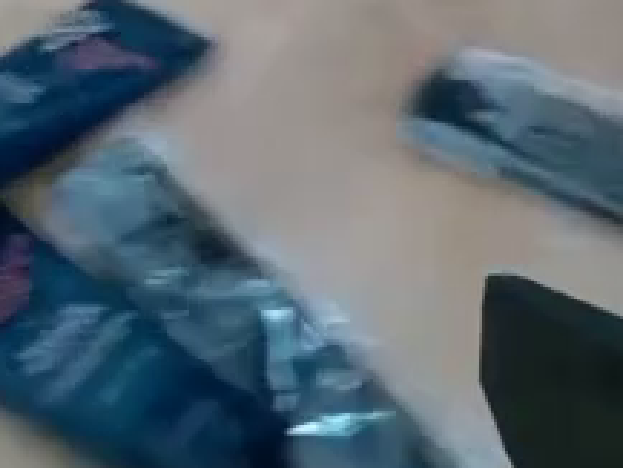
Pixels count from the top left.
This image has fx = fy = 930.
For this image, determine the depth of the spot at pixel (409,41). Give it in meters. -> About 0.261 m.
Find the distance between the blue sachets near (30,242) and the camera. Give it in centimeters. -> Depth: 21.5 cm.
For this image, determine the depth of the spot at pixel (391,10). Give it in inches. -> Its depth is about 10.6 in.
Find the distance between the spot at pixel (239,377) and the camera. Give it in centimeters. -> Around 20.1 cm.
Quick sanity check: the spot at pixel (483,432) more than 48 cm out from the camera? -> No.
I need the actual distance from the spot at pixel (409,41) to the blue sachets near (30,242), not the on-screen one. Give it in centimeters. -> Estimated: 11.6 cm.
